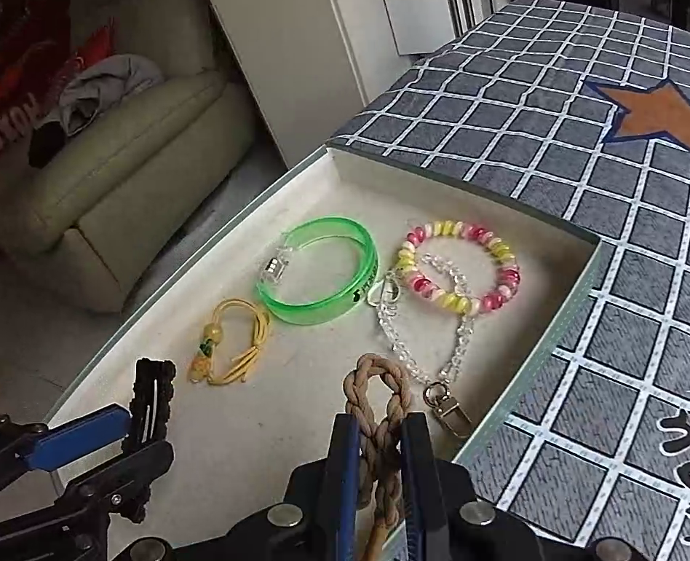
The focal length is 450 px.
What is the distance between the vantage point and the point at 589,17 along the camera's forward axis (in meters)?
0.452

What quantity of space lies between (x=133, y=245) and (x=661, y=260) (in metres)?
1.028

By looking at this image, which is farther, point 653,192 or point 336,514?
point 653,192

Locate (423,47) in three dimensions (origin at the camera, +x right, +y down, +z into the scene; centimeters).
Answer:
(19.3, -61.1, 104.6)

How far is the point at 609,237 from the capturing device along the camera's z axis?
23.6 centimetres

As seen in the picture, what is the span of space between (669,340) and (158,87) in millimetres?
1112

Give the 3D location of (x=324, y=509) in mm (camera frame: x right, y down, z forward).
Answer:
(-4, 42, 75)

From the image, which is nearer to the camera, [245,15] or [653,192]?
[653,192]

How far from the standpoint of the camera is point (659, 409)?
0.545 feet

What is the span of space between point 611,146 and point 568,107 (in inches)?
2.48

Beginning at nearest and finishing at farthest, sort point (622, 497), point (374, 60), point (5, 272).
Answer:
point (622, 497) → point (374, 60) → point (5, 272)

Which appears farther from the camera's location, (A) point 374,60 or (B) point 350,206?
(A) point 374,60

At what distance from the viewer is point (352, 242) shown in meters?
0.288

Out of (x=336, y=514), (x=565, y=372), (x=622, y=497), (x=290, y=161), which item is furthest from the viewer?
(x=290, y=161)

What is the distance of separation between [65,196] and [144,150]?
21.2 cm

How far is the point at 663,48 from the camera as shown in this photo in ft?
1.213

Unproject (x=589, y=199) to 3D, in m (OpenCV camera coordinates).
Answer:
(0.159, -0.056, 0.259)

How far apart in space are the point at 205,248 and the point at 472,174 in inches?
7.55

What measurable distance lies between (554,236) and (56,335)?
149.5cm

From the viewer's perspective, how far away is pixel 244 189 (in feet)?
4.474

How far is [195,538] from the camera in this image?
193mm

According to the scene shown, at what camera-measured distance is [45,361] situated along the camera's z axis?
3.922 ft

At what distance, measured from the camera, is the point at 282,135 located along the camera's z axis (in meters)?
1.049
